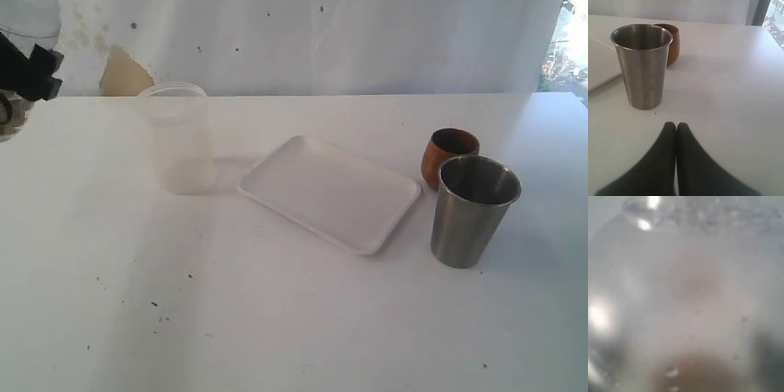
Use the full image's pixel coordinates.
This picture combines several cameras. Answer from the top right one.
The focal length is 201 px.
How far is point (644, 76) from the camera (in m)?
0.290
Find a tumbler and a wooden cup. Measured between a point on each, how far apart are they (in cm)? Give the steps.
Tumbler: at (642, 65), depth: about 27.5 cm
Wooden cup: at (674, 45), depth: about 43.5 cm
Difference across the image: about 7.6 cm
Depth difference = 43.5 - 27.5 = 16.0 cm
Straight-line distance = sqrt(difference across the image^2 + depth difference^2) = sqrt(7.6^2 + 16.0^2) = 17.7 cm
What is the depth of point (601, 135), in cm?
30.1
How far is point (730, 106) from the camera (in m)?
0.364
